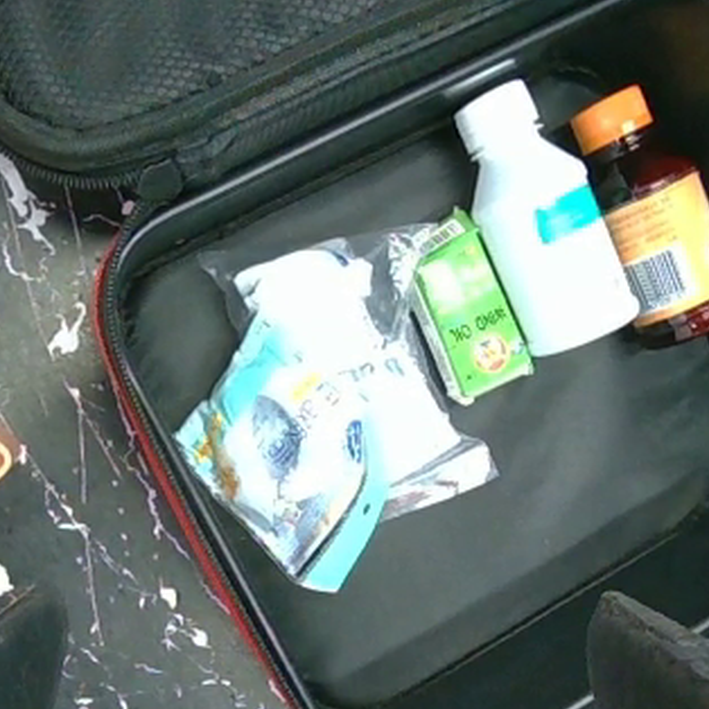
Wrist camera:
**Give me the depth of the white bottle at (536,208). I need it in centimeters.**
About 32.8 centimeters

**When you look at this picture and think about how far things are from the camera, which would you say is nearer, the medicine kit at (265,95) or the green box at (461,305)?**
The medicine kit

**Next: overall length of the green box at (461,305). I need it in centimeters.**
About 6.4 centimeters

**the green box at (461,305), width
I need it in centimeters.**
About 3.4 centimeters

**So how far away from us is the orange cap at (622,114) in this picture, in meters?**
About 0.341 meters

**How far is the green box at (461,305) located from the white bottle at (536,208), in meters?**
About 0.044 meters

